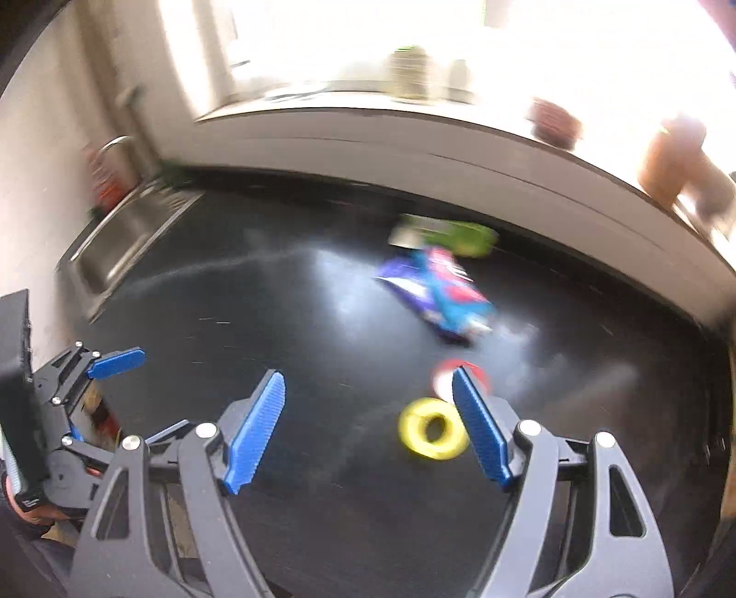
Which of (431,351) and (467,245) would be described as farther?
(467,245)

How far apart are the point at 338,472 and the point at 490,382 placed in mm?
182

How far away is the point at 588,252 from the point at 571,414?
0.740 feet

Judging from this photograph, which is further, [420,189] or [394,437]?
[420,189]

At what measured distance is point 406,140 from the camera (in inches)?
13.08

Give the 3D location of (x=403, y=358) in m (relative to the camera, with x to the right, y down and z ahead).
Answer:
(0.036, 0.060, 0.300)

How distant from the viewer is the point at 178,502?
0.204 m

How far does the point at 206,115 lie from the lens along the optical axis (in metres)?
0.452

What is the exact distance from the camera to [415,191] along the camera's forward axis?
396mm

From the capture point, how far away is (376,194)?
41.7 cm

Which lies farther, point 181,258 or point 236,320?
point 181,258

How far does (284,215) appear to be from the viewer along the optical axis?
1.504 feet

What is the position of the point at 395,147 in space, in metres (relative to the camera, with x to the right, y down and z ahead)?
(0.036, -0.215, 0.348)

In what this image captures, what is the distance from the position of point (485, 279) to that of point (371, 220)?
19.8 cm

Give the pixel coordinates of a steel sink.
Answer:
[120, 248]

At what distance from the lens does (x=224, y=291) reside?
1.220 ft

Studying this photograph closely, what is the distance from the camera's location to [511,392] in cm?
26.5

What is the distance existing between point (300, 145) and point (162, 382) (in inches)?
16.76
